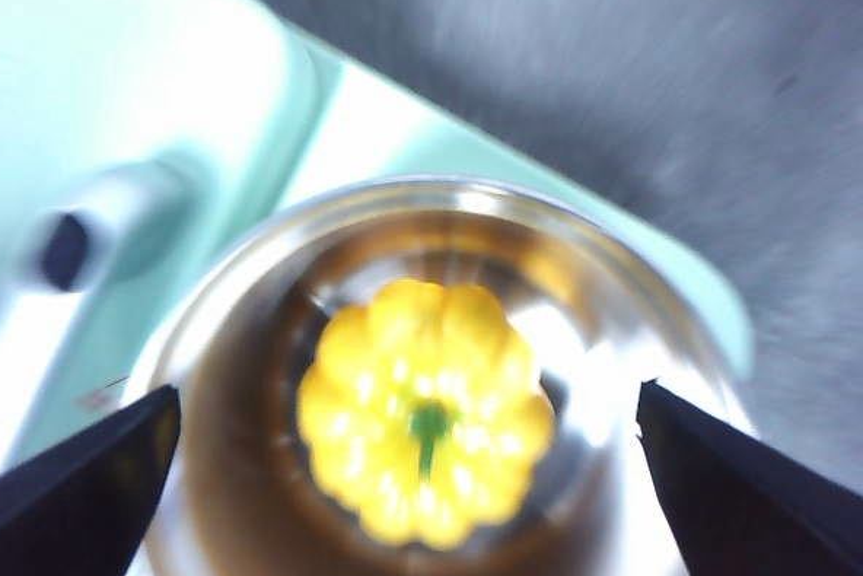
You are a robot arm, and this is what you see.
the steel bowl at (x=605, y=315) approach-axis distance ahead of gripper (millimeters): 54
left/right shift for the steel bowl (millimeters; use signs: + is right): 52
